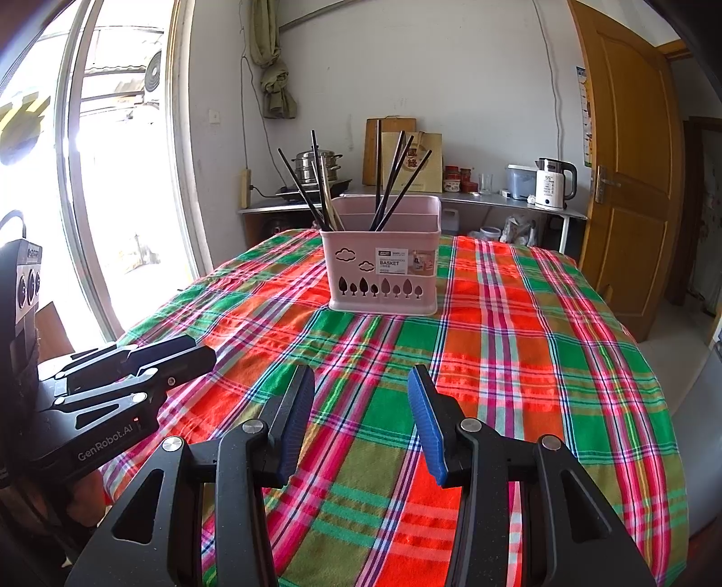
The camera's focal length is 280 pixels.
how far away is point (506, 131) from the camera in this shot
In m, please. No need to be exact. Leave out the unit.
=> 1.22
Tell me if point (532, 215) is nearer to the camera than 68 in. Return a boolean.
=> true
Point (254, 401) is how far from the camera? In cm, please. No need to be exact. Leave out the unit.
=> 24
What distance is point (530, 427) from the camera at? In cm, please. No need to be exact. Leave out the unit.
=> 19
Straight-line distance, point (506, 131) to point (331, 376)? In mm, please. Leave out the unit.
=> 1682
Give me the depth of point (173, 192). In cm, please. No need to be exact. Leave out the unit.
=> 116
